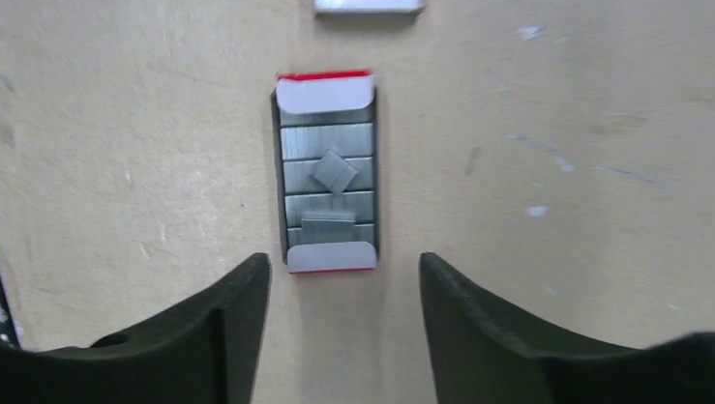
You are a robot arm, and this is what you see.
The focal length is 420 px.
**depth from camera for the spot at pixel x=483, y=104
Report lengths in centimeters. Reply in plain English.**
Roughly 16.8 cm.

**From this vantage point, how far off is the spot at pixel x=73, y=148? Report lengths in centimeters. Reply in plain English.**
I'd estimate 16.5 cm.

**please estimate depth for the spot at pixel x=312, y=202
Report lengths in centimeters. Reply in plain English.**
Roughly 16.6 cm.

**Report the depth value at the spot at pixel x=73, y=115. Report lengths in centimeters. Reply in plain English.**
It's 16.2 cm away.

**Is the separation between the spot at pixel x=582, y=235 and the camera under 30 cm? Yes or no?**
yes

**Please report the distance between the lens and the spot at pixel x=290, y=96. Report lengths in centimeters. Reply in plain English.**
Roughly 14.8 cm from the viewpoint.

